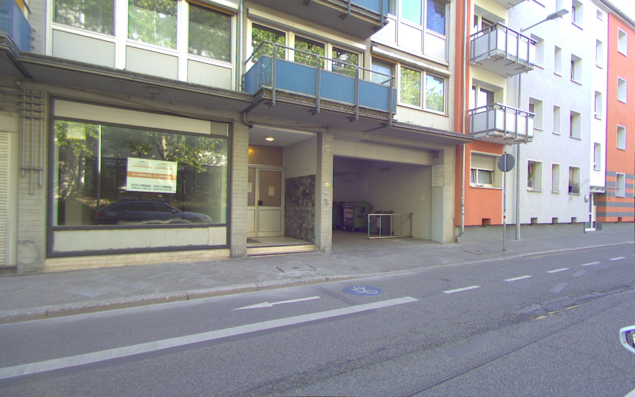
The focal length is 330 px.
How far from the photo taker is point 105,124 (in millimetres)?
7010

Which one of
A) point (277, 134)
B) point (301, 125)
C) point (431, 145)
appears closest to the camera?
point (301, 125)

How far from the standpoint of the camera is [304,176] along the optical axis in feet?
33.6

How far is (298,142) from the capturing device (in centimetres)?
1069

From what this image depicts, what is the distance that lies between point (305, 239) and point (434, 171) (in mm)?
5885

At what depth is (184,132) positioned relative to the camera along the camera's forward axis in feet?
25.3

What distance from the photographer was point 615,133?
20215 millimetres

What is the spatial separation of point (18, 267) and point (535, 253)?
13375 millimetres

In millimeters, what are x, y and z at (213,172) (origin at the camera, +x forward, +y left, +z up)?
(9325, 3054, 775)

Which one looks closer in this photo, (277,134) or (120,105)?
(120,105)

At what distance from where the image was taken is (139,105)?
7.25 meters

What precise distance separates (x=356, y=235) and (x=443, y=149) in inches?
180

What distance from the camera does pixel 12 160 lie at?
242 inches

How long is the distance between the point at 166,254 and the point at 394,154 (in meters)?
7.94

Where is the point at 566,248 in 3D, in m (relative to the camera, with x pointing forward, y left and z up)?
(11.74, -8.89, -1.65)

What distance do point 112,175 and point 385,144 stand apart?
1601cm

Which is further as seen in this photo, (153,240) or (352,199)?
(352,199)

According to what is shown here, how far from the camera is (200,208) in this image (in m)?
11.4

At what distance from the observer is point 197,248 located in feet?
25.7

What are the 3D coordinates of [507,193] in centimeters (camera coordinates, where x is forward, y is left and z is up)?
(1398, -807, 30)

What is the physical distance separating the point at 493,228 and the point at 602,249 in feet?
11.5

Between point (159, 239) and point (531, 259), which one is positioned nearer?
point (159, 239)

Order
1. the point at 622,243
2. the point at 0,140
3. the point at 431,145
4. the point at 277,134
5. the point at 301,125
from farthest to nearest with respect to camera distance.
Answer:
the point at 622,243 > the point at 431,145 > the point at 277,134 > the point at 301,125 > the point at 0,140
